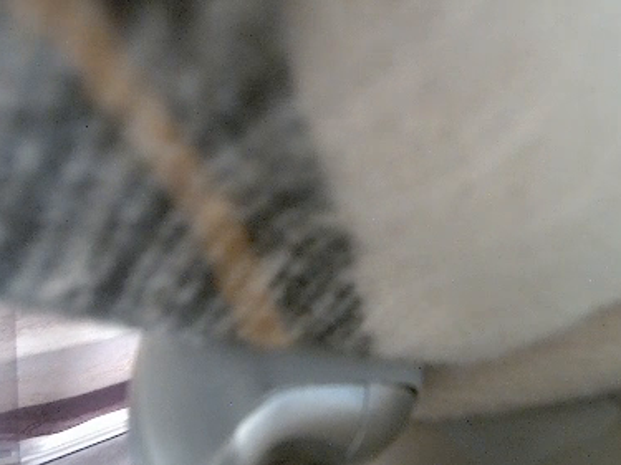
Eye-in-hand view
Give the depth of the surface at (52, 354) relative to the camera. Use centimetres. Estimated at 44.9 centimetres.
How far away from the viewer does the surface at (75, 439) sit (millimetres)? I'd say 443 millimetres.
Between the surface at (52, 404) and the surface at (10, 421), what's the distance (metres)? It's about 0.052 metres.
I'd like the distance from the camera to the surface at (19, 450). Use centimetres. 43.0 centimetres, roughly.
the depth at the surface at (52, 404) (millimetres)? It's about 439 millimetres away.
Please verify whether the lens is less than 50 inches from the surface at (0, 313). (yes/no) Yes.
